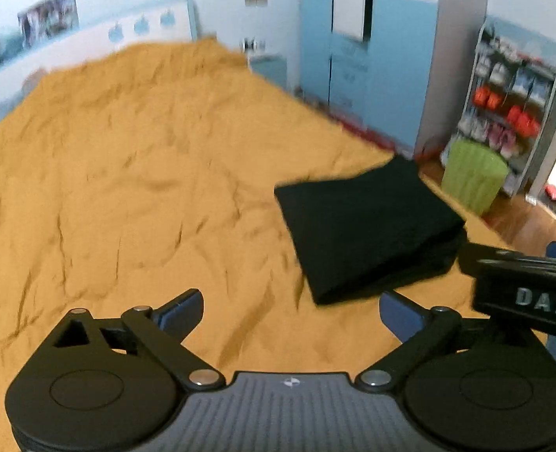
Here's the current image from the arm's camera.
The distance between the lens and the pants @ (x=367, y=228) is 32.8 cm.
The image puts the surface at (x=260, y=133) at a depth of 63.8 cm.
The depth at the surface at (x=69, y=123) is 89.3 cm.
The surface at (x=150, y=238) and the surface at (x=152, y=83) differ in depth, and the closer of them is the surface at (x=150, y=238).
